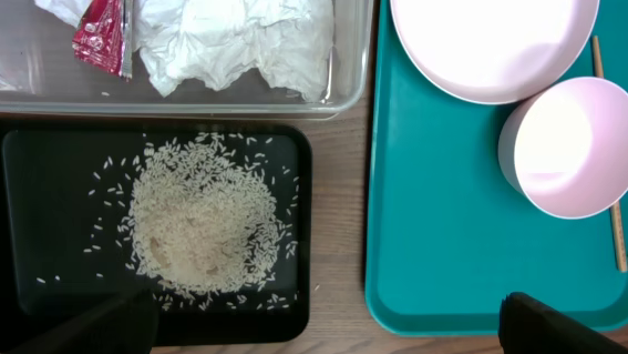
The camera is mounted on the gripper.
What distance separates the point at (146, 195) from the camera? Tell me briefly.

From the lens, the point at (146, 195) is about 32.3cm away.

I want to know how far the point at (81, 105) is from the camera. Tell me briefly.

The point at (81, 105) lies at roughly 30.7cm from the camera.

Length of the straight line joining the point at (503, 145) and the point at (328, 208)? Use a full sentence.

A string stretched from the point at (503, 145) to the point at (328, 208) would measure 17.2cm.

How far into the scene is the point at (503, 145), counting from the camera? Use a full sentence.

By my estimate, the point at (503, 145) is 32.3cm from the camera.

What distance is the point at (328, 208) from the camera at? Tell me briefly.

Measured from the camera, the point at (328, 208) is 33.8cm away.

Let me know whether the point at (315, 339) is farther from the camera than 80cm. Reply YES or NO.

NO

